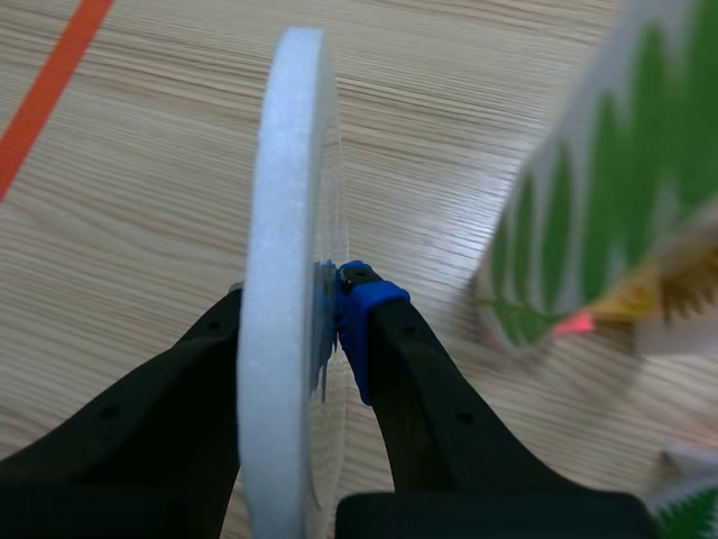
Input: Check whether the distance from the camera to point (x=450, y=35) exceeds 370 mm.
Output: no
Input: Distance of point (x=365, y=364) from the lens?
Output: From the viewpoint of this photo, point (x=365, y=364) is 10.9 cm away.
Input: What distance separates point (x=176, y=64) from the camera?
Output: The camera sees point (x=176, y=64) at a depth of 23.9 cm.
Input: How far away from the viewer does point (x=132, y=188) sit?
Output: The camera is separated from point (x=132, y=188) by 22.1 cm.
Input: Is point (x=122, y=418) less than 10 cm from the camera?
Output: yes
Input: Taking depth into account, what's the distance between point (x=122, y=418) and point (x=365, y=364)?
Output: The segment joining point (x=122, y=418) and point (x=365, y=364) has a length of 5.8 cm.
